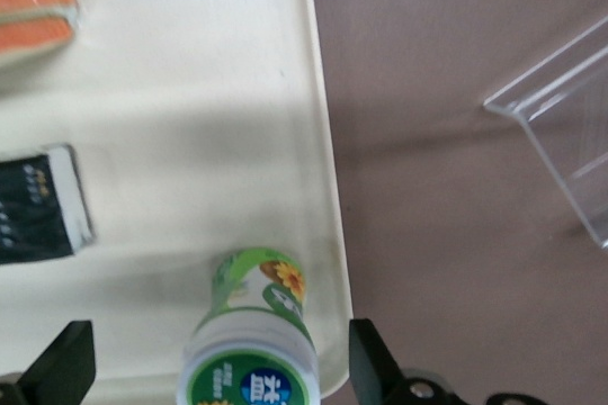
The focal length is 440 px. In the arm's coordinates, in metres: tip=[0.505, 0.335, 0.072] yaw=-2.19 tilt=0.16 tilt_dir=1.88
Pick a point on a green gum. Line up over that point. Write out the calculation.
Green gum: at (252, 354)
Where the gripper would land: (227, 317)
Offset right in the picture ≈ 0.010 m
Offset up in the picture ≈ -0.009 m
Picture right, in the arm's axes = (cos(yaw), sin(yaw)) = (cos(-2.19), sin(-2.19)) = (-0.580, -0.814)
Picture up, in the arm's axes = (-sin(yaw), cos(yaw)) = (0.814, -0.580)
Move = offset right · picture right + offset up · picture up = 0.010 · (-0.580, -0.814) + (-0.009) · (0.814, -0.580) = (-0.013, -0.003) m
New position = tip + move = (0.505, 0.335) + (-0.013, -0.003) = (0.492, 0.332) m
Distance to move = √((-0.013)² + (-0.003)²) = 0.013 m
Lined up to begin with (within 0.02 m)? 0.013 < 0.02, so yes
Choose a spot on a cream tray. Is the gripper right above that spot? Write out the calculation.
Cream tray: at (225, 74)
Where the gripper would land: (227, 317)
Offset right in the picture ≈ -0.010 m
Offset up in the picture ≈ 0.085 m
Picture right, in the arm's axes = (cos(yaw), sin(yaw)) = (cos(-2.19), sin(-2.19)) = (-0.580, -0.814)
Picture up, in the arm's axes = (-sin(yaw), cos(yaw)) = (0.814, -0.580)
Move = offset right · picture right + offset up · picture up = -0.010 · (-0.580, -0.814) + 0.085 · (0.814, -0.580) = (0.075, -0.041) m
New position = tip + move = (0.505, 0.335) + (0.075, -0.041) = (0.580, 0.294) m
Distance to move = √(0.075² + (-0.041)²) = 0.085 m
Lined up (within 0.02 m)? 0.085 ≥ 0.02, so no
